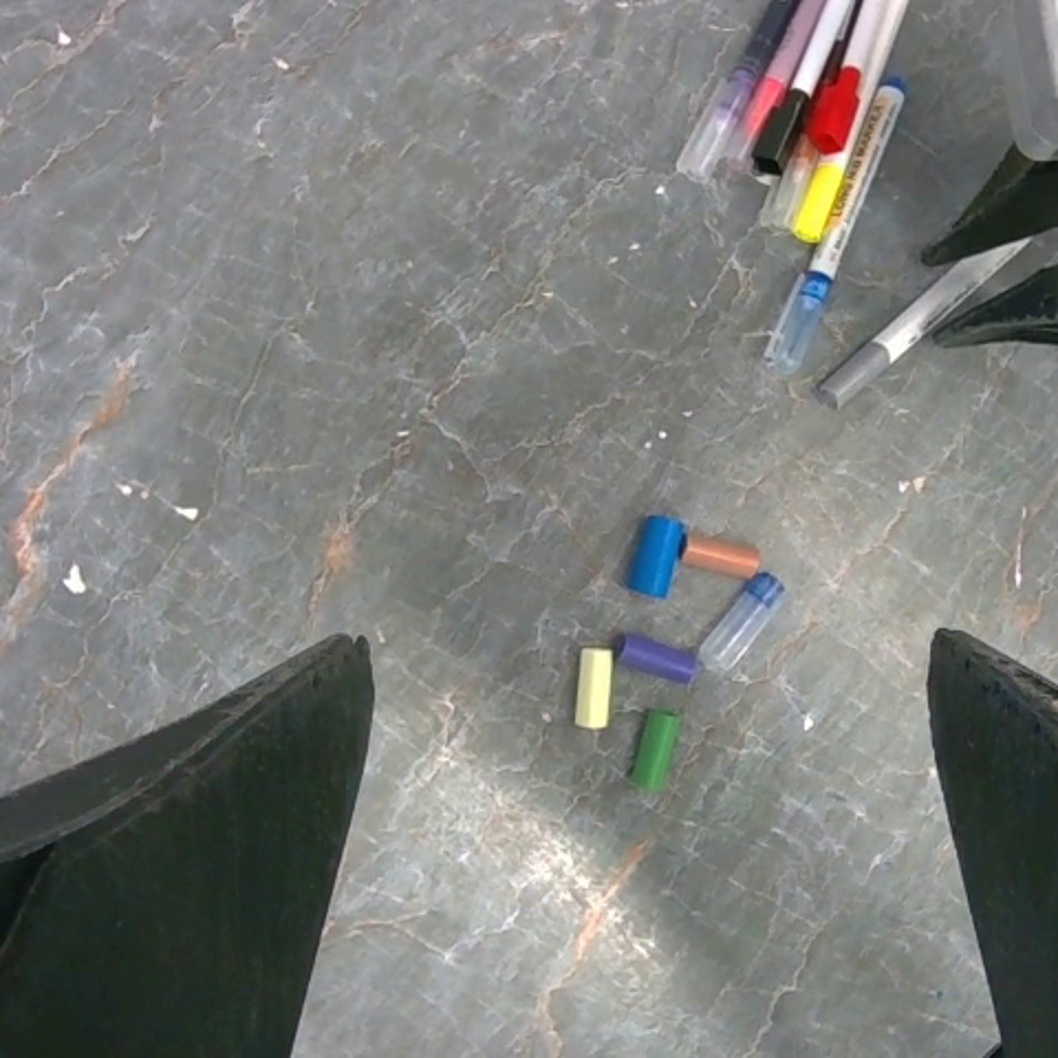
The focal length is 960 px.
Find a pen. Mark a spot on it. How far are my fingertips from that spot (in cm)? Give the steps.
Where the fingertips would meet: at (645, 651), depth ≈ 14.9 cm
Pen: at (803, 314), depth ≈ 39.3 cm
Forward = object depth - fingertip depth = 39.3 - 14.9 = 24.4 cm
Right of the fingertips ≈ 6.2 cm
Down from the fingertips ≈ -10.9 cm
Total distance = √(forward² + right² + down²) = √(24.4² + 6.2² + (-10.9)²) = 27.4 cm
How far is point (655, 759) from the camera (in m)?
0.373
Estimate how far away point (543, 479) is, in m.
0.380
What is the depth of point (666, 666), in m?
0.376
